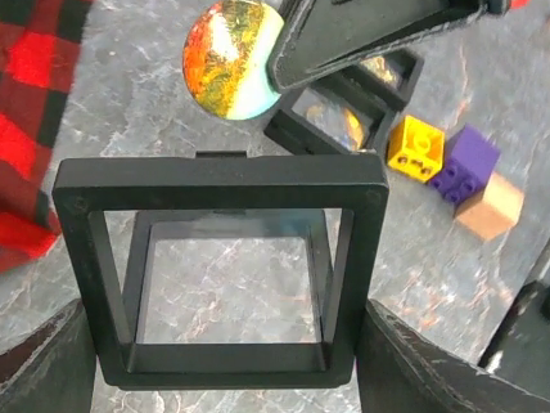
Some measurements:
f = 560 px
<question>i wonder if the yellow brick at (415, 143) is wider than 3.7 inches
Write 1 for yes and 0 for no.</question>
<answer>0</answer>
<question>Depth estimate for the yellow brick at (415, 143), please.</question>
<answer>approx. 14.9 inches</answer>
